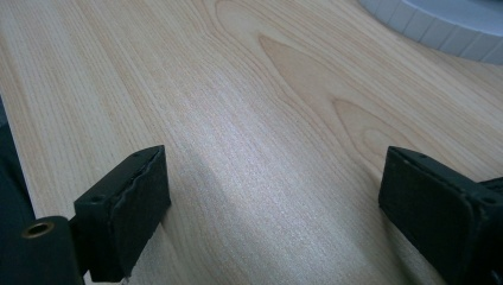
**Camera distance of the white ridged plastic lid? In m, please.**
~0.127 metres

